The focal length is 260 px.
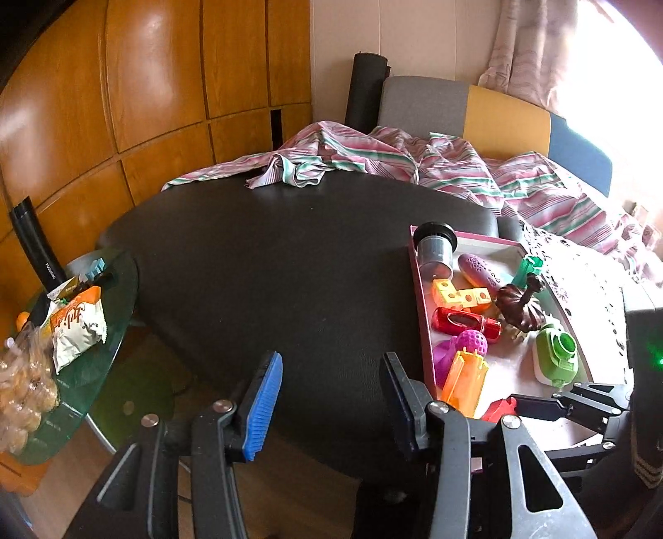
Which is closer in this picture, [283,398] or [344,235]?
[283,398]

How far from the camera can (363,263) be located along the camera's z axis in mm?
328

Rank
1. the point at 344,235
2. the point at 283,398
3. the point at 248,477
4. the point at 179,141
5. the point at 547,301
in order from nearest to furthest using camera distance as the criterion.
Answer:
the point at 283,398 < the point at 547,301 < the point at 344,235 < the point at 248,477 < the point at 179,141

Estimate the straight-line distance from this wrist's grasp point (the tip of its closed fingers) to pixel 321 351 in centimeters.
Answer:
10.5

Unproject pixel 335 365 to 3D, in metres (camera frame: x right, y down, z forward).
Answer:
(0.005, 0.067, 0.223)

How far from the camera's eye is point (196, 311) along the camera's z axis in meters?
0.270

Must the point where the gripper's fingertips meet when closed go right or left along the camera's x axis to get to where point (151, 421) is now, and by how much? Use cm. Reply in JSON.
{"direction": "left", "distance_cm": 6.0}

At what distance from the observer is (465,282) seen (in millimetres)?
283

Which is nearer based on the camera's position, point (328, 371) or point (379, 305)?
point (328, 371)

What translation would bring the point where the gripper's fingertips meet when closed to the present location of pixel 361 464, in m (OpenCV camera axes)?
(0.024, 0.095, 0.026)

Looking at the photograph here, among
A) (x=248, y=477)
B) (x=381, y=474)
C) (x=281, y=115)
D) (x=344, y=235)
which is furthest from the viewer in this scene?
(x=281, y=115)

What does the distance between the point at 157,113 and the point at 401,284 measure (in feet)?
2.948

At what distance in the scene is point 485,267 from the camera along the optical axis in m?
0.264

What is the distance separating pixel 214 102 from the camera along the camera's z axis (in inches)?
28.05

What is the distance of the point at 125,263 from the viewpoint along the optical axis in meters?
0.351

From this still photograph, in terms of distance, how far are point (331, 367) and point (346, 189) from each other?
41.3 centimetres

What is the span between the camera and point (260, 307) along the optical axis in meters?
0.274

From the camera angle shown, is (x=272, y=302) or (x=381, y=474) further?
(x=272, y=302)

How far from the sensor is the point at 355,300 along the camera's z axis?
0.280 m

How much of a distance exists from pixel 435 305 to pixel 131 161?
889 millimetres

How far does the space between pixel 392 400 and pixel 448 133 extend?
1093mm

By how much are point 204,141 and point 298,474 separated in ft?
3.840

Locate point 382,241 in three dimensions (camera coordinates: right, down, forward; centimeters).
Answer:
(7.8, -7.1, 36.5)

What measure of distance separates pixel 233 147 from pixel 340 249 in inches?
35.08

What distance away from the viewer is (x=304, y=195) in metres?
0.492

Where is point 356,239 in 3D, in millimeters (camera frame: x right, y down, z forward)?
(40, -76, 372)

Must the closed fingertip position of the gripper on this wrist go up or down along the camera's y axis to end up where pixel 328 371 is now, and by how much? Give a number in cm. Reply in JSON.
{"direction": "down", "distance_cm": 3.7}
